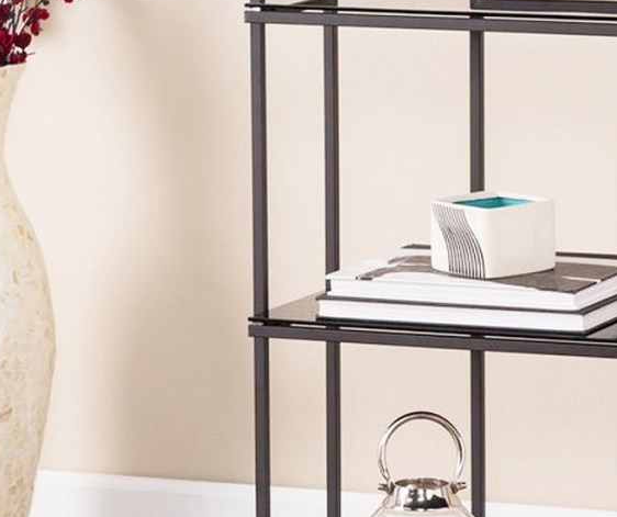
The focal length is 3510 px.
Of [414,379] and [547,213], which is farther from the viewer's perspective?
[414,379]

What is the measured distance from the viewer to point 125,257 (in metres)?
5.93

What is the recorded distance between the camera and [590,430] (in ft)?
18.3

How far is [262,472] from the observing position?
4.95 m

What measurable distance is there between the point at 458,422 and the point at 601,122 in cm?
58

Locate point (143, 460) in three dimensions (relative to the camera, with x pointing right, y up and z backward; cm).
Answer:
(-28, -35, -599)

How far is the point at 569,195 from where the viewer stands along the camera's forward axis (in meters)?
5.51

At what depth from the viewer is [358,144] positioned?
223 inches

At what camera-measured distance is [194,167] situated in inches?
230

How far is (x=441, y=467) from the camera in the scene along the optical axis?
18.8ft

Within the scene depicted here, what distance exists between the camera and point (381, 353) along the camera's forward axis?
5.72 m

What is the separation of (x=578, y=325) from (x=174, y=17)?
1421 millimetres

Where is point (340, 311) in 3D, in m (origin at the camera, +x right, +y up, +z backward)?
(0.04, -0.07, -4.77)

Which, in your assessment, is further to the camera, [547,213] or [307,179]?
[307,179]

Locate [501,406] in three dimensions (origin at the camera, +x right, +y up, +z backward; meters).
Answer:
(0.31, -0.24, -5.64)

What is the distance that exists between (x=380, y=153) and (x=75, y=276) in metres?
0.64

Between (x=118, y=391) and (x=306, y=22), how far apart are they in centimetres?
137

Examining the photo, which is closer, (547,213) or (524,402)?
(547,213)

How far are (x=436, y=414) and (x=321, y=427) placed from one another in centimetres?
67

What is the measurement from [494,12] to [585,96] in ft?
2.76

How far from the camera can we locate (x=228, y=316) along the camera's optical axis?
5.86m
